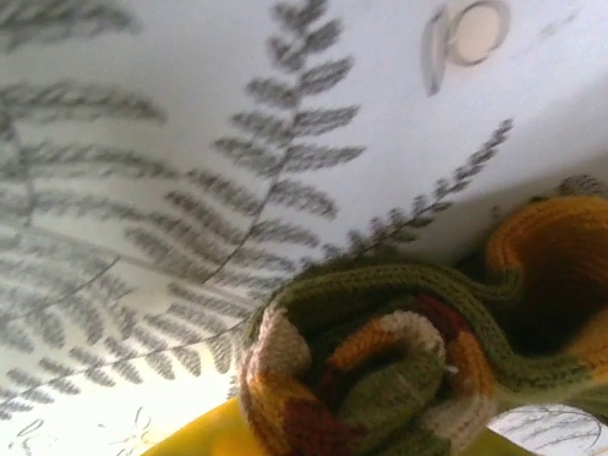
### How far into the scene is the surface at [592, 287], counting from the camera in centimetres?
7.9 cm

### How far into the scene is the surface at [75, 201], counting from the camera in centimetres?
5.7 cm

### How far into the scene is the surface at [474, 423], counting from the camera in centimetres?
6.6 cm

